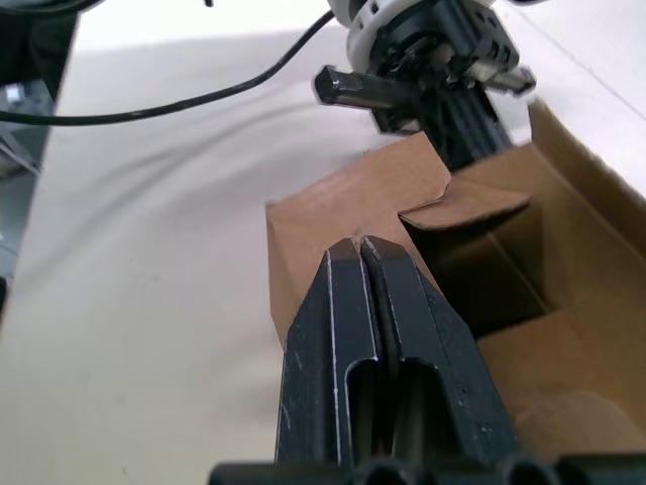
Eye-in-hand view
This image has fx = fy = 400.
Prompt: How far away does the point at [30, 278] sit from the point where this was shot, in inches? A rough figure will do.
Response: 7 in

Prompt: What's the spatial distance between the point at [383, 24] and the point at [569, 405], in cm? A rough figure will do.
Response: 14 cm

